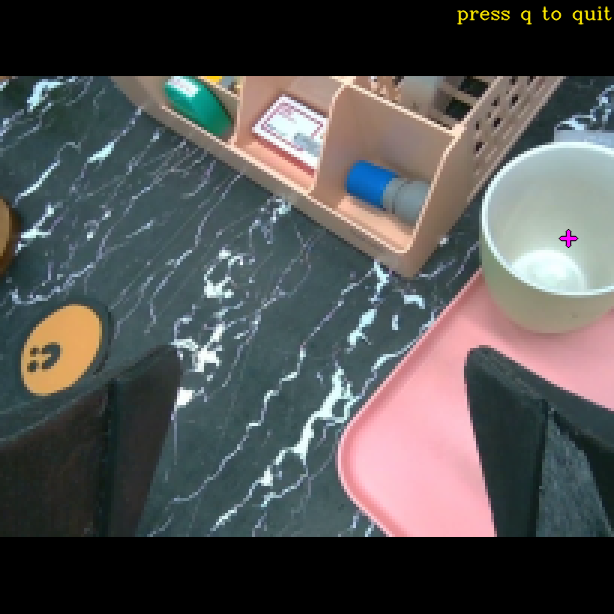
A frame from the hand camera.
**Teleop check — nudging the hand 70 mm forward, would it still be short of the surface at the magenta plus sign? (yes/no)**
yes

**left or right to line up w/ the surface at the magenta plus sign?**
right

